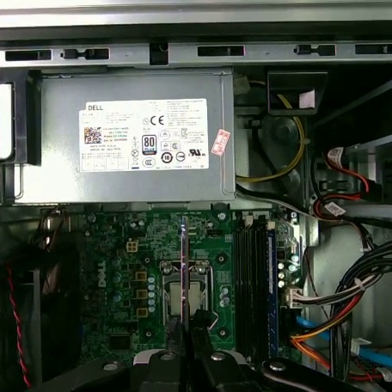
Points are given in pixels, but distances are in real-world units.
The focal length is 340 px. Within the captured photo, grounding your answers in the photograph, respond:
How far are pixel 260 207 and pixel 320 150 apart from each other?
0.270 ft

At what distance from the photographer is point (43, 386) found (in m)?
0.09

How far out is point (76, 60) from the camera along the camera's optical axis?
19.1 cm

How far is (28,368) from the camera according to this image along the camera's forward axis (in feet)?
0.62

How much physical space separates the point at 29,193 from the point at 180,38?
0.13 meters

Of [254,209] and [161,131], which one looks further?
[254,209]

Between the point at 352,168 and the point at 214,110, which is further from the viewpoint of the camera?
the point at 352,168

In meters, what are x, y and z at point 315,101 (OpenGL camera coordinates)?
(0.072, 0.057, -0.214)

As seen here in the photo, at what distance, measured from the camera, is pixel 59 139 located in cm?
19.9

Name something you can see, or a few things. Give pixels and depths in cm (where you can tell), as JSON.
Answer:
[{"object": "silver processor socket", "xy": [170, 294], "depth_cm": 33.6}, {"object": "ram", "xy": [185, 265]}]

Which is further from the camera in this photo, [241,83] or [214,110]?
[241,83]

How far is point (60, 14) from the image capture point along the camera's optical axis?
35.2 cm

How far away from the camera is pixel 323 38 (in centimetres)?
20.1

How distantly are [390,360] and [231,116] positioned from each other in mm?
266

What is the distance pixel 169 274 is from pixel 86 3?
30.0 centimetres

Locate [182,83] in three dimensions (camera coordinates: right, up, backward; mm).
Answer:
(-8, 67, -205)

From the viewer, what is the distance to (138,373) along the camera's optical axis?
10.5 cm

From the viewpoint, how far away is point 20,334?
0.618ft
